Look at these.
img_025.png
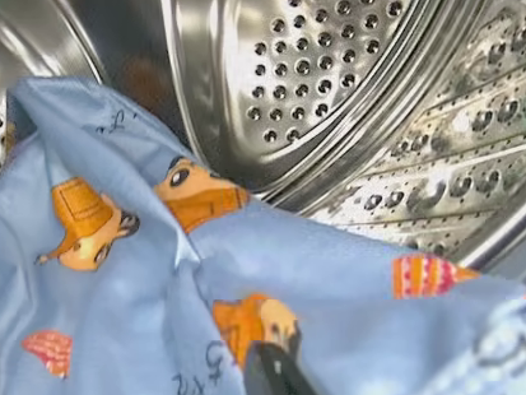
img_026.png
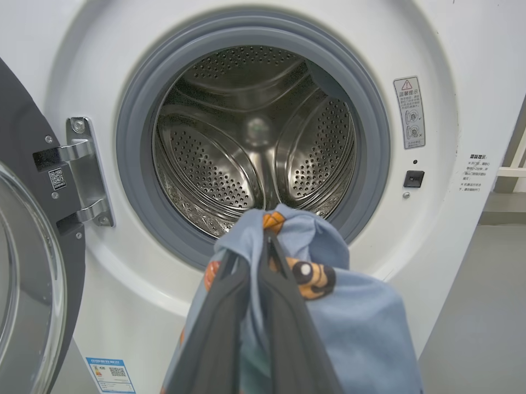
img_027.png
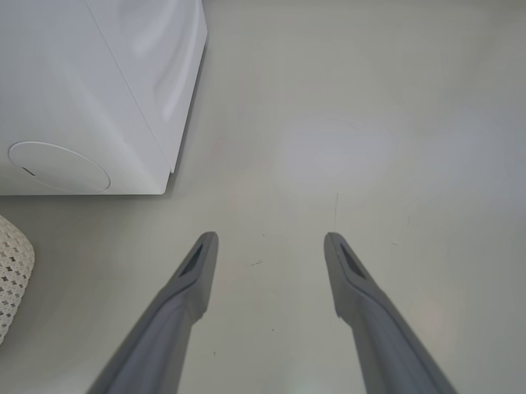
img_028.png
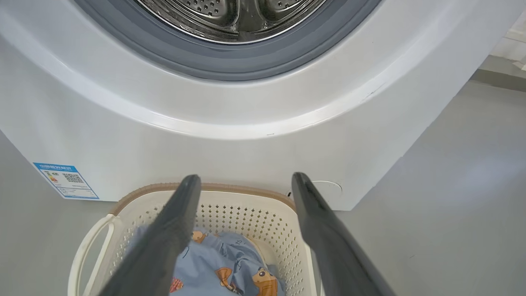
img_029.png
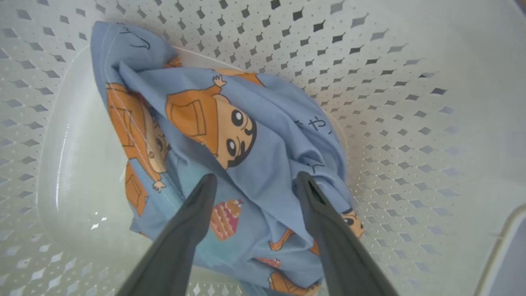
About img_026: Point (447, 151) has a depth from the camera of 319 mm.
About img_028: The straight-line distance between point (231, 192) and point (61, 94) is 258 mm.
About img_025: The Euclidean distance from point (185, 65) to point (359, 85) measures 127 mm.
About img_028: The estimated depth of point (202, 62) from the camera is 264 mm.
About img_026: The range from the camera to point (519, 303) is 750 mm.
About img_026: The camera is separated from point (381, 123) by 312 mm.
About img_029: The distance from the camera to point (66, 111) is 140 mm.
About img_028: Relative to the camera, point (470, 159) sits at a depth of 731 mm.
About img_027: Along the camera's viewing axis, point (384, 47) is 518 mm out.
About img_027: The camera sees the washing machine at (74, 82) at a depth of 203 mm.
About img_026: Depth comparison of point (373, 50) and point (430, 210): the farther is point (430, 210).
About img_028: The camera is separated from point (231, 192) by 372 mm.
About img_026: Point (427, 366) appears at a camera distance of 575 mm.
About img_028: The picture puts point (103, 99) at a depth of 263 mm.
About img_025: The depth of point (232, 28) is 446 mm.
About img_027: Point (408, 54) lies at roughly 505 mm from the camera.
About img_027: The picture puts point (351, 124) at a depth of 422 mm.
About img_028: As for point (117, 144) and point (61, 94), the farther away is point (117, 144).
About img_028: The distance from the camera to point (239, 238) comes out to 397 mm.
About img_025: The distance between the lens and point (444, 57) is 452 mm.
